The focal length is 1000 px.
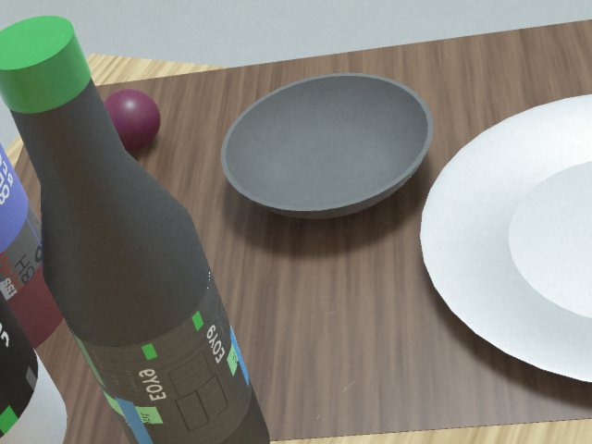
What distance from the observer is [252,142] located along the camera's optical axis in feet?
2.004

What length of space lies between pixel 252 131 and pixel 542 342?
0.232 m

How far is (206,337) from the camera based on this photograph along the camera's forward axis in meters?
0.393

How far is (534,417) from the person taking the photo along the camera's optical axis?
1.487ft

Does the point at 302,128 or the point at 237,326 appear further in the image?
the point at 302,128

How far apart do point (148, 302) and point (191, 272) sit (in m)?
0.021

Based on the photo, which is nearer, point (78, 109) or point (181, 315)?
point (78, 109)

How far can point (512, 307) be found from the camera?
1.600 feet

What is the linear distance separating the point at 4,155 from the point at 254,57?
5.511 ft

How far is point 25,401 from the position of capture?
0.461 metres

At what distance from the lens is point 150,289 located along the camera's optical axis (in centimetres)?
36.1

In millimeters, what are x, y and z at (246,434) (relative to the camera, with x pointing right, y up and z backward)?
(-22, -93, -439)

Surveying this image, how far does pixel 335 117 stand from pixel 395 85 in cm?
4.5

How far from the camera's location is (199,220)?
59.5cm

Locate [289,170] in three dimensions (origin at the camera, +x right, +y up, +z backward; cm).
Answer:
(-0.4, 3.1, -60.6)

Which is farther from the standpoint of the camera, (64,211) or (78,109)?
(64,211)

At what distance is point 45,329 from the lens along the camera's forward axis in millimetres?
545
